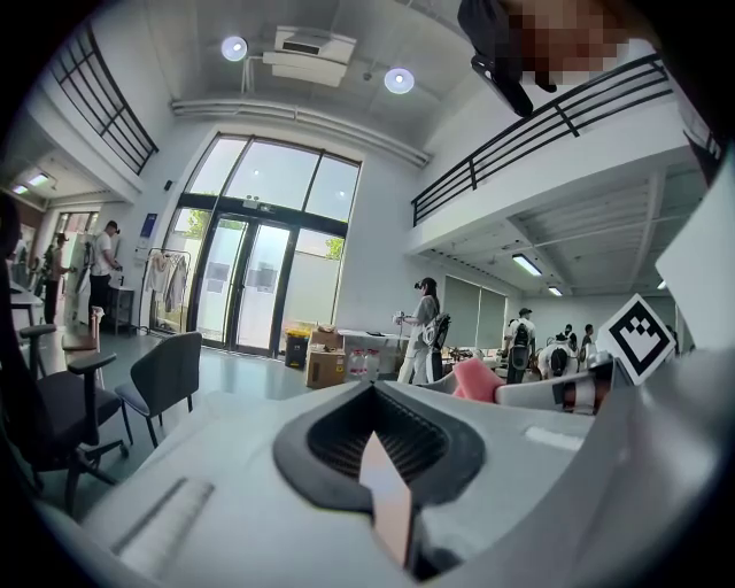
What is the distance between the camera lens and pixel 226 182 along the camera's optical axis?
7.716 feet

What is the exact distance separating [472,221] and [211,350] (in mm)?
4213

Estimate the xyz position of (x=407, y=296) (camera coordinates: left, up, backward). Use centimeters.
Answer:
(-72.0, 0.2, -324.8)

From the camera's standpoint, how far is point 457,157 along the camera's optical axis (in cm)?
234.6

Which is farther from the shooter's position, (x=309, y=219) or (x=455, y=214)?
(x=309, y=219)

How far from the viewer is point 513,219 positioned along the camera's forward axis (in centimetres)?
171.1

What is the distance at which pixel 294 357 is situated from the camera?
2.457m

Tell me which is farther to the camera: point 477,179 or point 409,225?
point 409,225

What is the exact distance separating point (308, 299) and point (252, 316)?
988mm

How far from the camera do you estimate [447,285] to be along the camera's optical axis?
144.96 inches

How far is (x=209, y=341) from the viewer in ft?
7.316

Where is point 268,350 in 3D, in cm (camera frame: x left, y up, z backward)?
(166.3, -89.0, -257.9)

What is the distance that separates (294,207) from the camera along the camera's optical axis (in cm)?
282.4

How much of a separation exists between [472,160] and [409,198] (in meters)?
1.574

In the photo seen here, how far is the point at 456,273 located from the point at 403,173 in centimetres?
255.7

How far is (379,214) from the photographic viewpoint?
3148 millimetres

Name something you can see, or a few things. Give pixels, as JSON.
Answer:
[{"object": "thin tan strip", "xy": [388, 505]}, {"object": "hall", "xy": [422, 326]}]

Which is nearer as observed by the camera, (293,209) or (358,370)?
(358,370)
